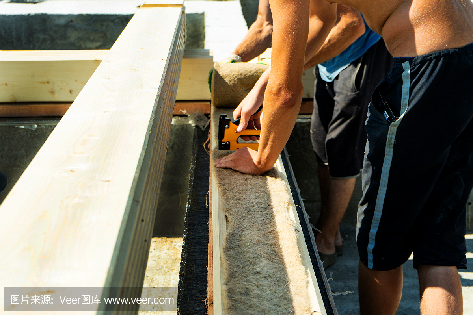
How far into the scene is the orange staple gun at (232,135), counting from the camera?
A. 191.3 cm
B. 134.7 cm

B.

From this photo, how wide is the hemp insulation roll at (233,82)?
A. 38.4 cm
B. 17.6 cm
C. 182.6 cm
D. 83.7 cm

B.

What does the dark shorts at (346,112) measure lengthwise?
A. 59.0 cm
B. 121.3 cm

A.

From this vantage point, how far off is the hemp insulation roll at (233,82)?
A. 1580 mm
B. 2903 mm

A.

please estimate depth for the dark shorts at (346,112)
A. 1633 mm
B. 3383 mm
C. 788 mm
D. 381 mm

A.

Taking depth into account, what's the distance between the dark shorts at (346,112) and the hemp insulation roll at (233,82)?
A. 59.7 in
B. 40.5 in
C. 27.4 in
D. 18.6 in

D.

